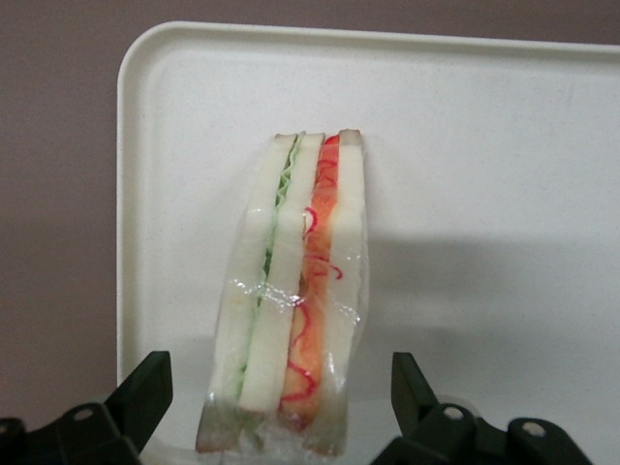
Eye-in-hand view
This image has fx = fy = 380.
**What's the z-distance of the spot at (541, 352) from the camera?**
approximately 21.0cm

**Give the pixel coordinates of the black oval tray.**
not in frame

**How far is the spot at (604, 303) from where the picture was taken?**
approximately 20.3cm

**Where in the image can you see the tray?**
(484, 145)

